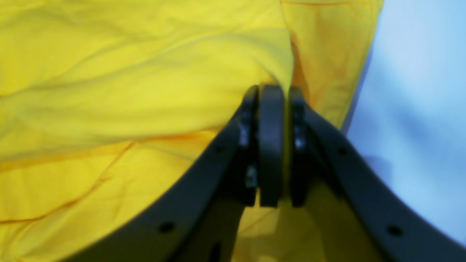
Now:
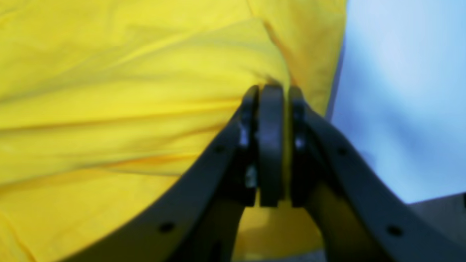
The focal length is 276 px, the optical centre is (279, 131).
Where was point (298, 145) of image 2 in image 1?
on the gripper
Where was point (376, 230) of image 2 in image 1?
on the gripper
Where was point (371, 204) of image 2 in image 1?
on the gripper
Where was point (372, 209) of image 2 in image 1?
on the gripper
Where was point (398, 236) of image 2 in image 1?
on the gripper
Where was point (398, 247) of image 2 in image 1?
on the gripper
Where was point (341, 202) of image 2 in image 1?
on the gripper
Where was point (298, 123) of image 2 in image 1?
on the gripper
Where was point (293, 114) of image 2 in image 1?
on the gripper
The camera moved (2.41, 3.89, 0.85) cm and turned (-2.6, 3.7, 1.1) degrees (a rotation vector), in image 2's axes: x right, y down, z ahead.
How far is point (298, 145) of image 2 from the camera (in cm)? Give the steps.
In image 1: it moves with the camera, so can't triangulate
Depth ≈ 9.1 cm
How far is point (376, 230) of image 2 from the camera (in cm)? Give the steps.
In image 1: it moves with the camera, so can't triangulate
Depth ≈ 5.7 cm
